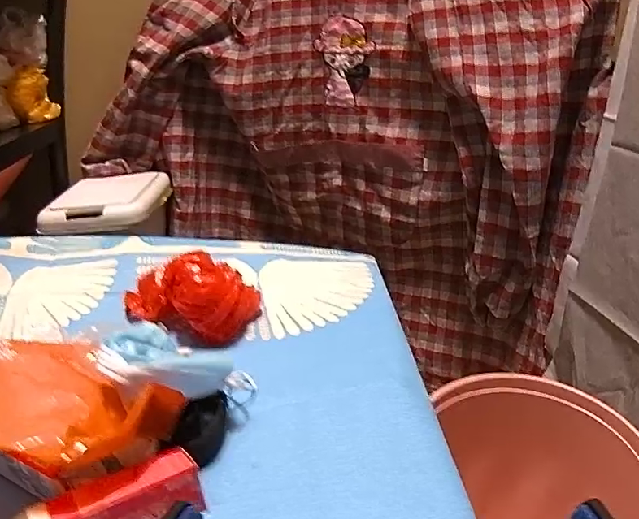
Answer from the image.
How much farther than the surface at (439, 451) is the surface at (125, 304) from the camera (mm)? Approximately 165 mm
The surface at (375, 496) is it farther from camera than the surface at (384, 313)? No
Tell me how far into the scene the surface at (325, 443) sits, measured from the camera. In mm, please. Approximately 324 mm
